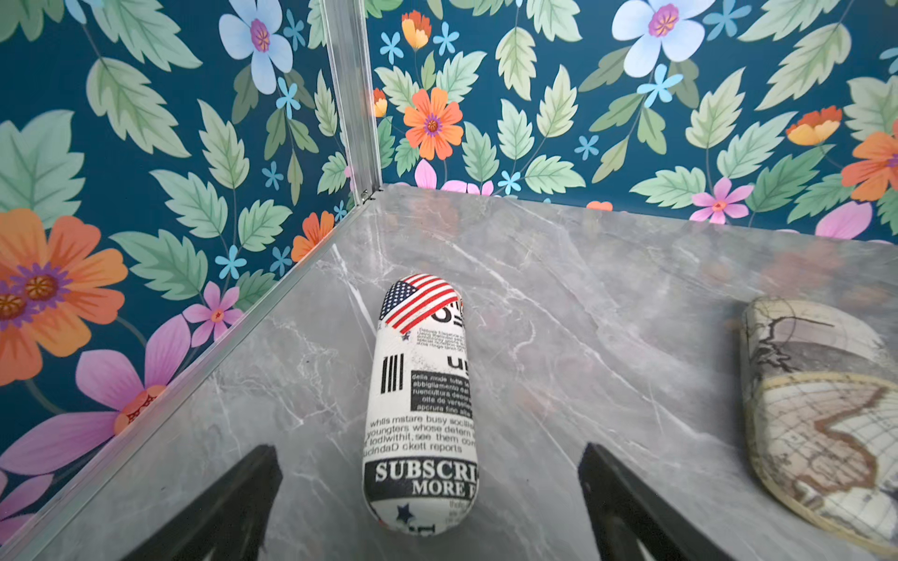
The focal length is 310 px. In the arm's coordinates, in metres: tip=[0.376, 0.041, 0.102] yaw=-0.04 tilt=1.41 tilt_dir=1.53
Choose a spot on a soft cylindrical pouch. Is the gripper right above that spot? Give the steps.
Soft cylindrical pouch: at (421, 389)
Where the gripper would land: (436, 542)
Error right in the image ≈ -0.007 m
Error up in the image ≈ 0.060 m
Image right, in the arm's axes = (cos(yaw), sin(yaw)) = (cos(-0.04), sin(-0.04)) = (0.999, -0.040)
Image up, in the arm's axes = (-sin(yaw), cos(yaw)) = (0.040, 0.999)
Move = error right × image right + error up × image up = -0.007 × (0.999, -0.040) + 0.060 × (0.040, 0.999) = (-0.005, 0.060) m
New position = tip + move = (0.376, 0.041) + (-0.005, 0.060) = (0.371, 0.101) m
Distance to move = √((-0.005)² + 0.060²) = 0.060 m
Lined up (within 0.02 m)? 0.060 ≥ 0.02, so no
